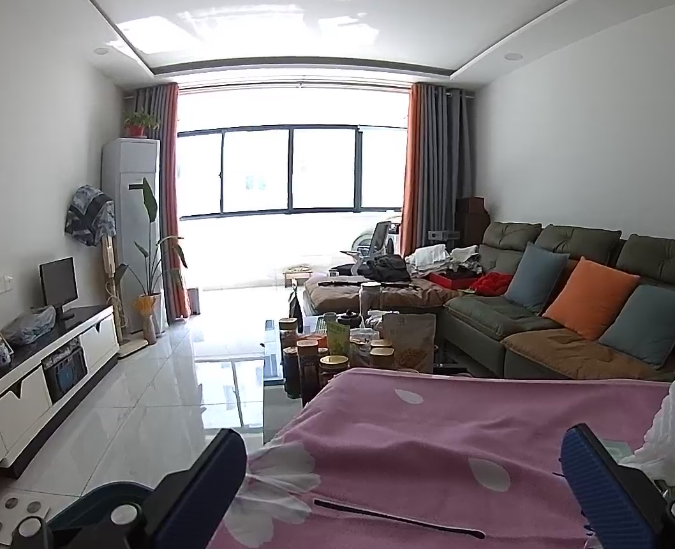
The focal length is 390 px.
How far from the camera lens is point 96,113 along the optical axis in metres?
2.73

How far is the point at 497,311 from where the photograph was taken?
2.01 meters

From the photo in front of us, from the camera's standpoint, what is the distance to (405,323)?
119.8cm

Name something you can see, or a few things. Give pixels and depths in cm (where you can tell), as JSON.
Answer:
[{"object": "thin dark stick", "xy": [455, 530], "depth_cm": 21.3}, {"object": "white TV cabinet", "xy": [16, 392]}]

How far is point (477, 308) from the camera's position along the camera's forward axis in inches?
83.38

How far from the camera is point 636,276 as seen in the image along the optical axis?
1447 mm

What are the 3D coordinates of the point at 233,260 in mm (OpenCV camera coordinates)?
(-1318, -190, 4866)

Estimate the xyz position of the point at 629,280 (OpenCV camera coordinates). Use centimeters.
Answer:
(134.4, -0.6, 146.0)

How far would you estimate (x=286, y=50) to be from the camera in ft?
9.87

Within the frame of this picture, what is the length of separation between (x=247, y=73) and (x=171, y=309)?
2.32 meters

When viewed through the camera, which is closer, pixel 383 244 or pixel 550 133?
pixel 550 133

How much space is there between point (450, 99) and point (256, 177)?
255.8cm

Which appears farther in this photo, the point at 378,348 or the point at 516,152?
the point at 516,152

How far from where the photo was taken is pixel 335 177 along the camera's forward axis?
506.6 cm

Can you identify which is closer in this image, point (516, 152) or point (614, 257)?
point (614, 257)

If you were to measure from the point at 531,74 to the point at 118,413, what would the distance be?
12.506 feet

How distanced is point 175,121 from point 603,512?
401.1cm

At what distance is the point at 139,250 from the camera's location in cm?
306.0
